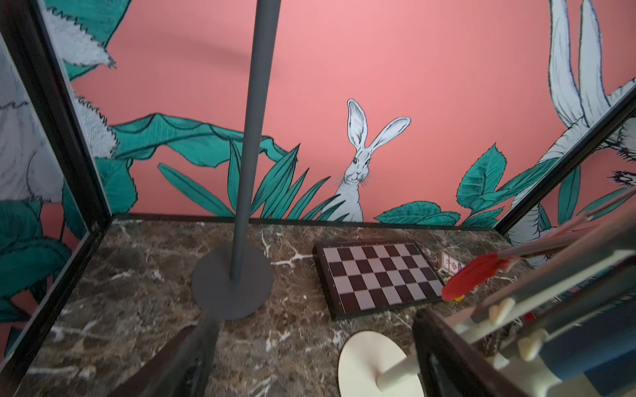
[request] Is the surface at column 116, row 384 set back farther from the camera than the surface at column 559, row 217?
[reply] no
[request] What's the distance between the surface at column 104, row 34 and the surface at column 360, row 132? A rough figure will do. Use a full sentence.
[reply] The surface at column 104, row 34 and the surface at column 360, row 132 sit about 0.44 m from each other.
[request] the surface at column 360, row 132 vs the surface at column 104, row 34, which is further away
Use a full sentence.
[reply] Between the surface at column 360, row 132 and the surface at column 104, row 34, the more distant from the lens is the surface at column 360, row 132.
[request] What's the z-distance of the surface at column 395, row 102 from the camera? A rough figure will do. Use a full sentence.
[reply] The range from the camera to the surface at column 395, row 102 is 0.47 m.
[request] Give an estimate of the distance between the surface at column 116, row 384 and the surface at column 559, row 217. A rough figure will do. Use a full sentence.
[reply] Between the surface at column 116, row 384 and the surface at column 559, row 217, the distance is 1.12 m.
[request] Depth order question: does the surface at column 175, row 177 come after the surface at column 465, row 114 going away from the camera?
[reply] no
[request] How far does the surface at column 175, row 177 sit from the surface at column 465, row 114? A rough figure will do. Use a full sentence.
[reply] The distance separating the surface at column 465, row 114 and the surface at column 175, row 177 is roughly 0.66 m.
